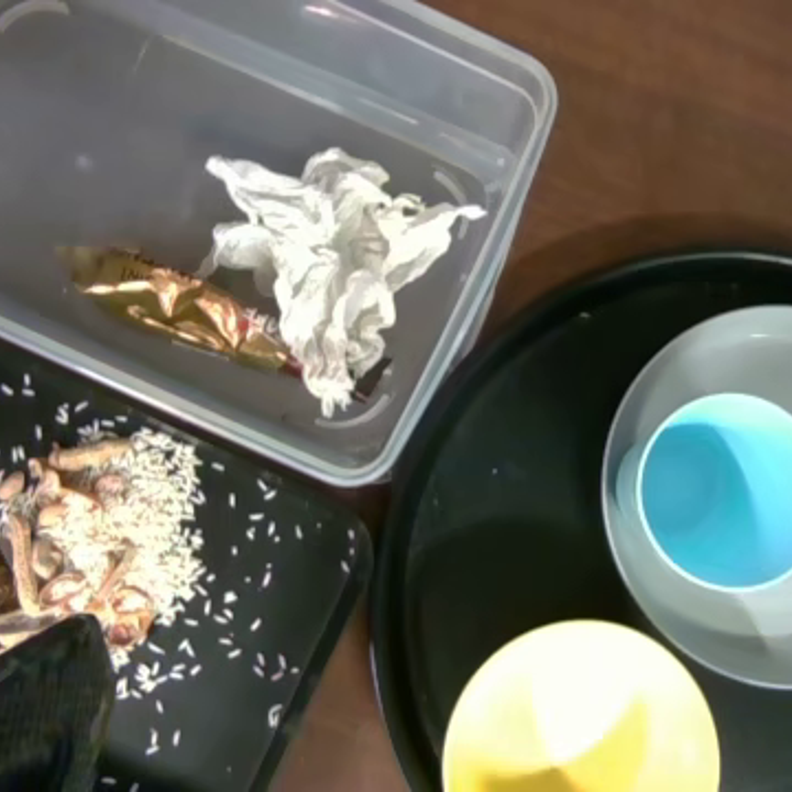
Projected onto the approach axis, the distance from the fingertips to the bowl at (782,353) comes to 11.0 inches.
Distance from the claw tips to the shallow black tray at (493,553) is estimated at 10.6 inches.
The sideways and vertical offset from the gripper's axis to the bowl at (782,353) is 6.6 inches right and 2.8 inches down.
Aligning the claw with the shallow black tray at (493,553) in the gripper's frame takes 0.6 inches right and 6.2 inches down.
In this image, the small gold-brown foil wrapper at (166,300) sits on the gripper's left.
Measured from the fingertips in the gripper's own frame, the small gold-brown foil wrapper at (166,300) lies 5.6 inches left, 1.4 inches down and 10.0 inches forward.
